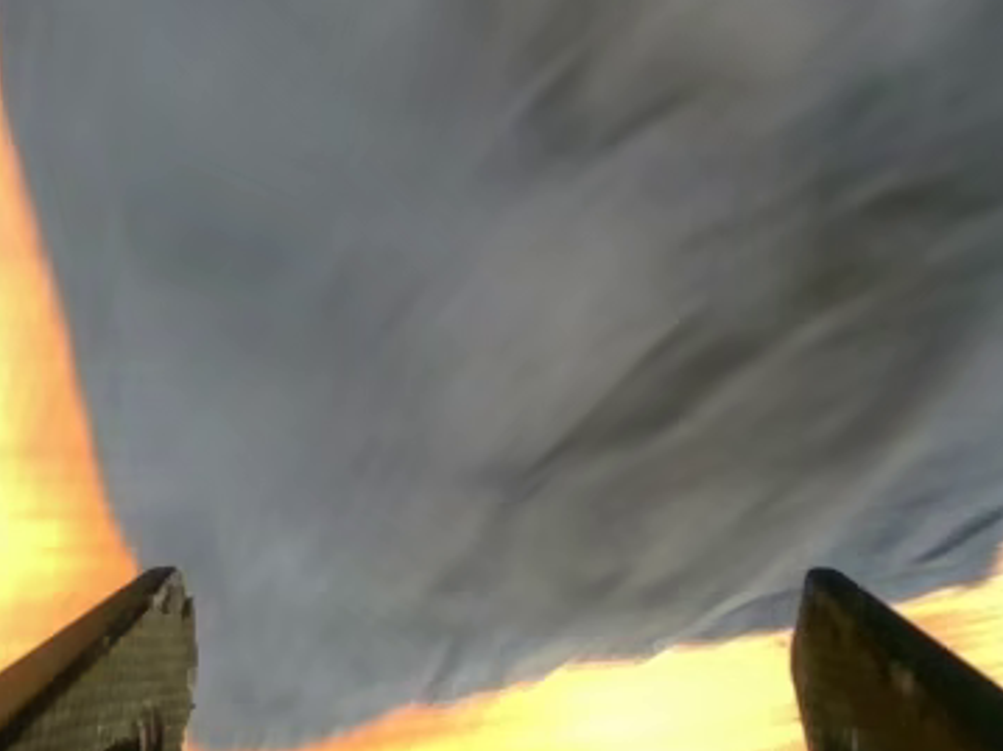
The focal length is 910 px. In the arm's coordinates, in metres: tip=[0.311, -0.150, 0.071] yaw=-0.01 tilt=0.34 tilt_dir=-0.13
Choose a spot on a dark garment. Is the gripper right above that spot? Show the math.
Dark garment: pixel (646, 140)
Spot straight below the gripper: (345, 273)
Error right in the picture ~ 0.059 m
Error up in the picture ~ 0.019 m
Picture right, in the arm's axes = (cos(yaw), sin(yaw)) = (cos(-0.01), sin(-0.01)) = (1.000, -0.010)
Picture up, in the arm's axes = (-sin(yaw), cos(yaw)) = (0.010, 1.000)
Move = error right * picture right + error up * picture up = 0.059 * (1.000, -0.010) + 0.019 * (0.010, 1.000) = (0.059, 0.018) m
Goal = tip + move = (0.311, -0.150) + (0.059, 0.018) = (0.370, -0.132) m
Distance to move = sqrt(0.059**2 + 0.018**2) = 0.062 m
Lined up (within 0.02 m)? 0.062 >= 0.02, so no
